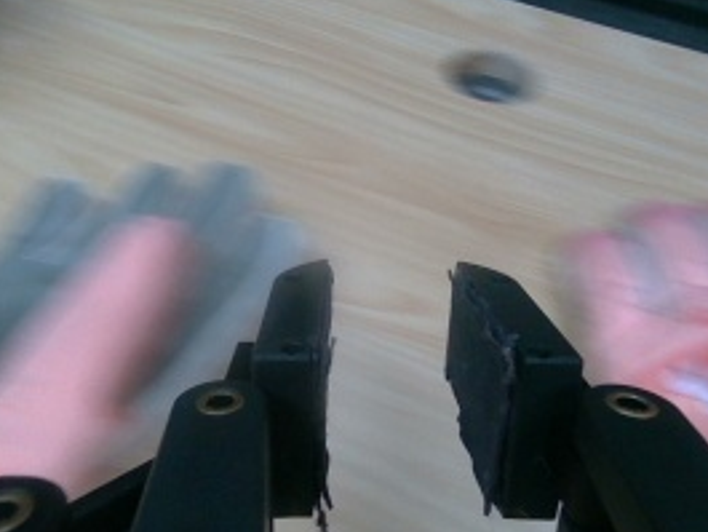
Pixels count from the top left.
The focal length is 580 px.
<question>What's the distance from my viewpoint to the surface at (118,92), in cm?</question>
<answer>~31.7 centimetres.</answer>
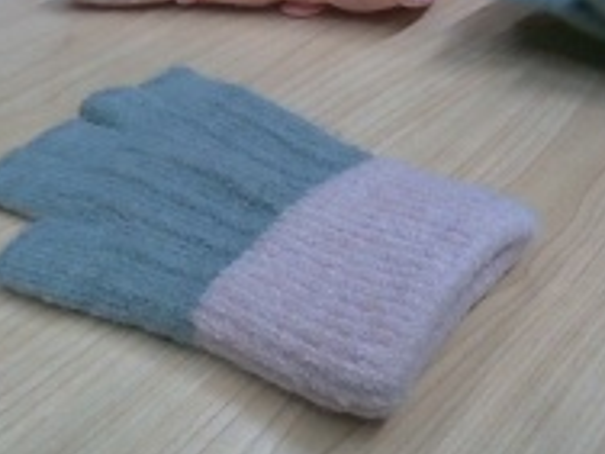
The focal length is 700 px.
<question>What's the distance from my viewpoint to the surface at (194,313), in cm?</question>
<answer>~16.5 centimetres.</answer>
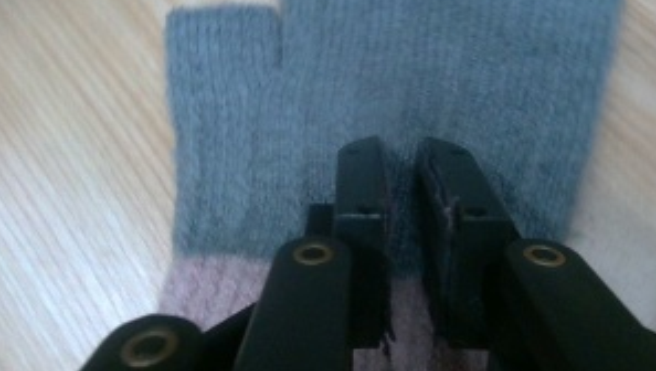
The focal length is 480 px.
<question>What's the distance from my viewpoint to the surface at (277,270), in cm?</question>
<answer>~6.8 centimetres.</answer>
